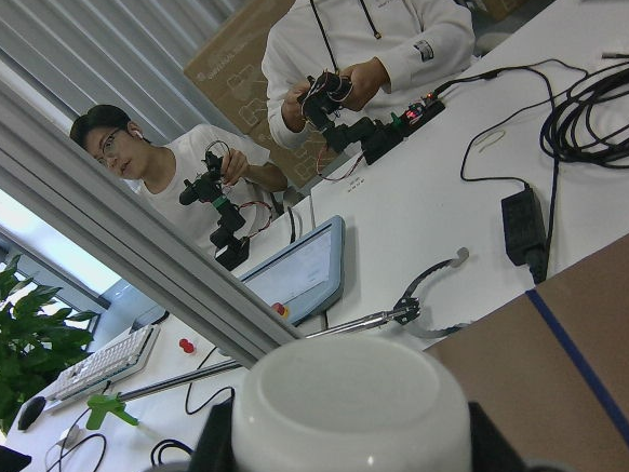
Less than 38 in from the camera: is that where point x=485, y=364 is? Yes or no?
yes
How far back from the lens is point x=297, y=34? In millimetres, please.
about 1388 mm
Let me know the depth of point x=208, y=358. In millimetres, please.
about 1007 mm
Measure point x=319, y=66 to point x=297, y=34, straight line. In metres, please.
about 0.109 m
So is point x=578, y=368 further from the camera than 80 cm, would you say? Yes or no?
no
